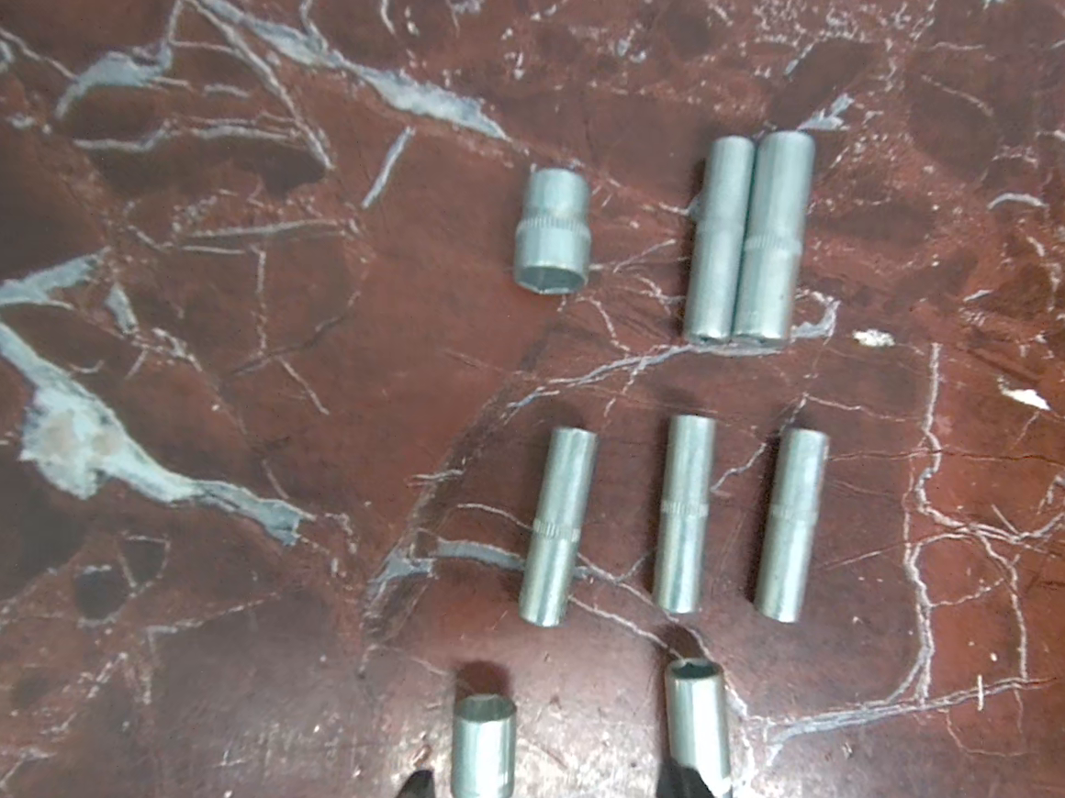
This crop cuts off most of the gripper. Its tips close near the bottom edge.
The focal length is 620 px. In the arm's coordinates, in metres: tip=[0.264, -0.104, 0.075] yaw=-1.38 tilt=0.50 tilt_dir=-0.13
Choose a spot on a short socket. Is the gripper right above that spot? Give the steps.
Short socket: at (483, 749)
Where the gripper would land: (510, 655)
Offset right in the image ~ -0.008 m
Offset up in the image ~ -0.016 m
Image right, in the arm's axes = (cos(yaw), sin(yaw)) = (cos(-1.38), sin(-1.38)) = (0.190, -0.982)
Image up, in the arm's axes = (-sin(yaw), cos(yaw)) = (0.982, 0.190)
Move = offset right * image right + offset up * image up = -0.008 * (0.190, -0.982) + (-0.016) * (0.982, 0.190) = (-0.017, 0.005) m
Target = tip + move = (0.264, -0.104) + (-0.017, 0.005) = (0.247, -0.099) m
Distance to move = sqrt((-0.017)**2 + 0.005**2) = 0.018 m
Lined up (within 0.02 m)? 0.018 < 0.02, so yes
